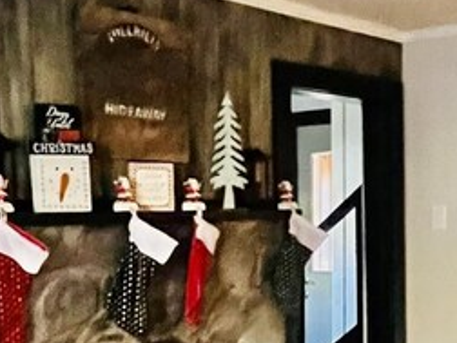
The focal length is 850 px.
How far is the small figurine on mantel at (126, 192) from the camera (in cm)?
295.7
